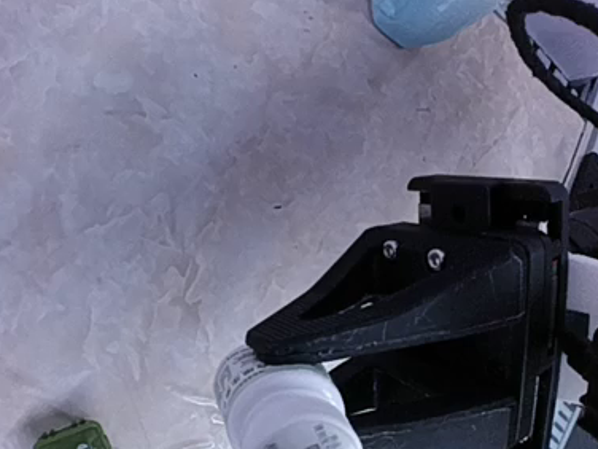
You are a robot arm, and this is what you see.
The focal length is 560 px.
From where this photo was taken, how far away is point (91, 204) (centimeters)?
32
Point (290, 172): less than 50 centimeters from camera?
Yes.
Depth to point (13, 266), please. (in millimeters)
291
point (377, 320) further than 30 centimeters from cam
No.
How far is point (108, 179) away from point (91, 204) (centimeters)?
2
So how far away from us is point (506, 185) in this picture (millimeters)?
172
